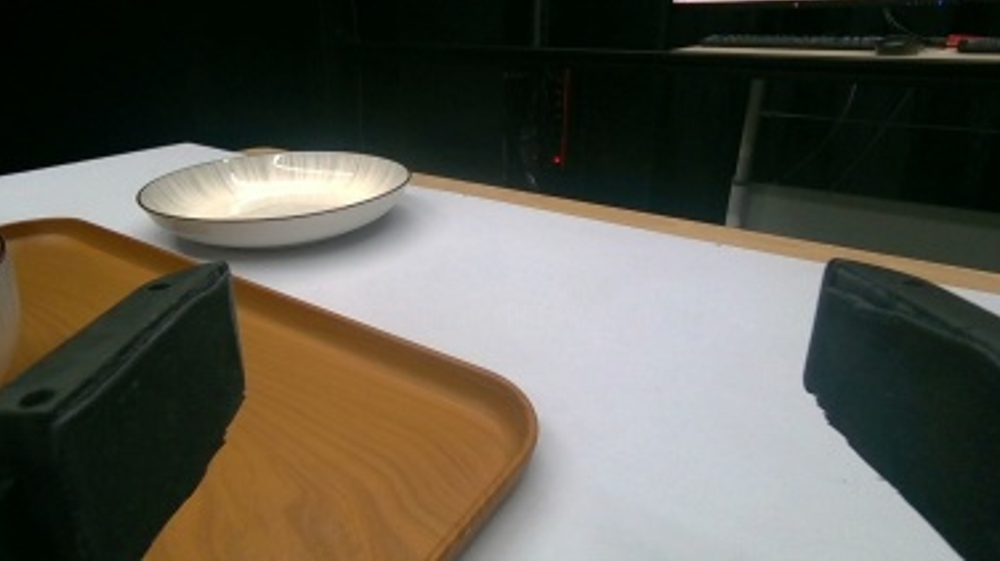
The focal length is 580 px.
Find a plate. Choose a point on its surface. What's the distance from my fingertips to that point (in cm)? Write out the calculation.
Where the fingertips would meet: pixel (515, 275), depth: about 11.2 cm
Plate: pixel (277, 195), depth: about 45.6 cm
Forward = object depth - fingertip depth = 45.6 - 11.2 = 34.4 cm
Right of the fingertips: about -16.0 cm
Down from the fingertips: about -4.3 cm
Distance = sqrt(forward^2 + right^2 + down^2) = sqrt(34.4^2 + (-16.0)^2 + (-4.3)^2) = 38.2 cm
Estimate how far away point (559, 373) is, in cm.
23.7
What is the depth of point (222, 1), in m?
0.993
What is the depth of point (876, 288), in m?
0.076
